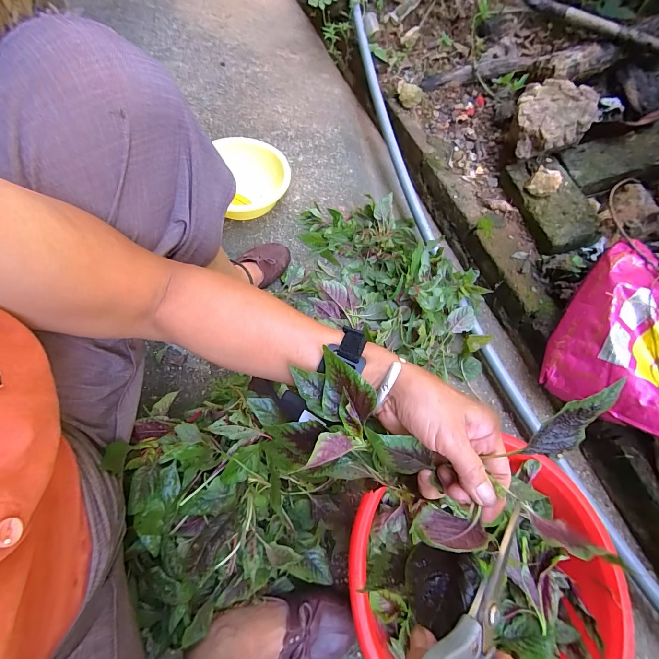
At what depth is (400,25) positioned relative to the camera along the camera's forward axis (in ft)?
3.26

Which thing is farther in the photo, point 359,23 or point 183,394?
point 359,23

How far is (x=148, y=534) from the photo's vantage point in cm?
39.3

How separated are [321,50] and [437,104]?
1.723 ft

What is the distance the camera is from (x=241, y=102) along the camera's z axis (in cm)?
96.4

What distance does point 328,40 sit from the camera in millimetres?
1003

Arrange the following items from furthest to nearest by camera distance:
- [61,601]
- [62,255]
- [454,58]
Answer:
[454,58] → [61,601] → [62,255]

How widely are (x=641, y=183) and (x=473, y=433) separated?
0.75 meters

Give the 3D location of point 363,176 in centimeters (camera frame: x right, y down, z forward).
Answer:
(9.0, -40.7, 89.0)

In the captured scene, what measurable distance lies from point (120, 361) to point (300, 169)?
0.72 metres

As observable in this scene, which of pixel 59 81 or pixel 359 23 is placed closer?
pixel 59 81

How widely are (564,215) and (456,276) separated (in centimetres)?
25.6

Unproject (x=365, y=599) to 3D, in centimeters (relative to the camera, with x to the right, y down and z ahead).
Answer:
(4.5, 33.8, 41.8)

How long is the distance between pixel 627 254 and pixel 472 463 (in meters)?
0.56

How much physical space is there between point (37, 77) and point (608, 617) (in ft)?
2.61

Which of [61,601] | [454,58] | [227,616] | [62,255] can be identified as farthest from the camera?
[454,58]

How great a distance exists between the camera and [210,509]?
1.391ft

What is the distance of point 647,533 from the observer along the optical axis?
0.55 metres

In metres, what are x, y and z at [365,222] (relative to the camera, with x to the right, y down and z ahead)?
(0.086, -0.256, 0.797)

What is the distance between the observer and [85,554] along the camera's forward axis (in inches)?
9.91

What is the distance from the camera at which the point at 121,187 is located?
262 mm

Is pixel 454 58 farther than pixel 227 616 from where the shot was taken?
Yes

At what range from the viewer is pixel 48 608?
0.22 m
